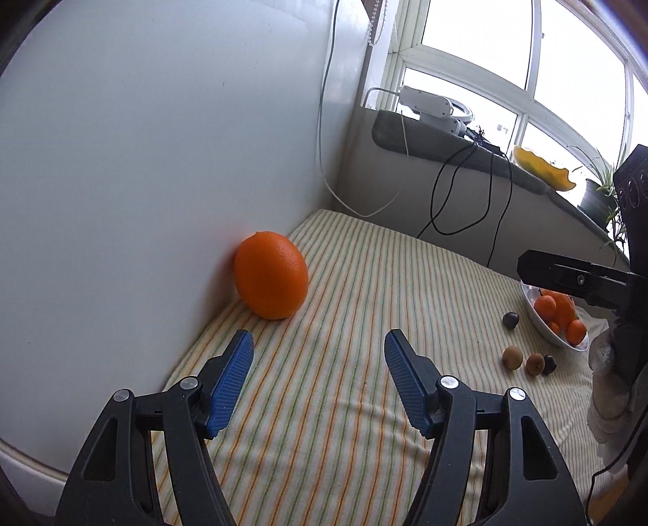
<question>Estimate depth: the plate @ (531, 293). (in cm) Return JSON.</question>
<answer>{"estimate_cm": 30.3}</answer>
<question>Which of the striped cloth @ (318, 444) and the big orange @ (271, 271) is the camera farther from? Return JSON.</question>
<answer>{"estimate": "big orange"}</answer>
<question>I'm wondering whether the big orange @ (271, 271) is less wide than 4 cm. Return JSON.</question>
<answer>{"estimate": false}</answer>
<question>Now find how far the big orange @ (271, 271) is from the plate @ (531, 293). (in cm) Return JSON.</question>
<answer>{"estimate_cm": 41.2}</answer>
